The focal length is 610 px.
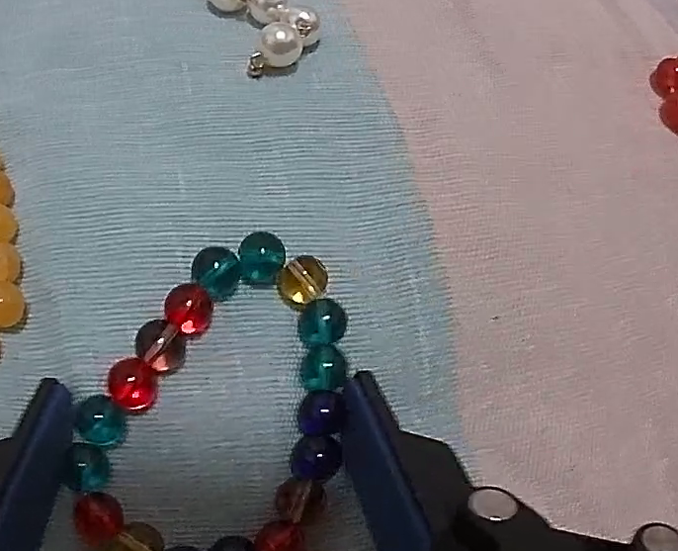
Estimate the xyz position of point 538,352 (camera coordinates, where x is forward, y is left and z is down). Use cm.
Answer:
(13.4, -4.6, 1.8)

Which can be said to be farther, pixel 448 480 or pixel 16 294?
pixel 16 294

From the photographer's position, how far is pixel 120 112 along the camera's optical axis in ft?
0.456

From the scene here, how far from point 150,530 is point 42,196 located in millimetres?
77

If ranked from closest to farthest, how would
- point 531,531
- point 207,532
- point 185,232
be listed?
point 531,531 → point 207,532 → point 185,232

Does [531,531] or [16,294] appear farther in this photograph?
[16,294]

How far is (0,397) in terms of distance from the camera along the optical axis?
0.342 feet

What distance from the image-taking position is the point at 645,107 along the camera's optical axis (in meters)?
0.182

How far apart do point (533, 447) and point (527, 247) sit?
0.048m

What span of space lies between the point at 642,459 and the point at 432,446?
0.069m

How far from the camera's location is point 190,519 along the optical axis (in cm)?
10.4

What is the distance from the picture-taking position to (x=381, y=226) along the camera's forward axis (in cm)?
13.9

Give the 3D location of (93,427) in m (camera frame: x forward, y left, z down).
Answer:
(0.104, 0.045, 0.029)

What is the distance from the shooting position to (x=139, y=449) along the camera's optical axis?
0.107 metres

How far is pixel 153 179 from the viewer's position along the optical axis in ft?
0.434

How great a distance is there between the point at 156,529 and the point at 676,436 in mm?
123

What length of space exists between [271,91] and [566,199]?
83mm

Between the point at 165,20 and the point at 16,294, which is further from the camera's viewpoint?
the point at 165,20

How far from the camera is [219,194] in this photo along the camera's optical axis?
0.439ft

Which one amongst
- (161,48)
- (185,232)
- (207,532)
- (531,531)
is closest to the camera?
(531,531)

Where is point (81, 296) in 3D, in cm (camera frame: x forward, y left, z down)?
(11.7, 5.2, 0.5)

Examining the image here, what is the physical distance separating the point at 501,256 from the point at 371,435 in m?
0.063

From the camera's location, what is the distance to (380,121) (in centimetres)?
15.3
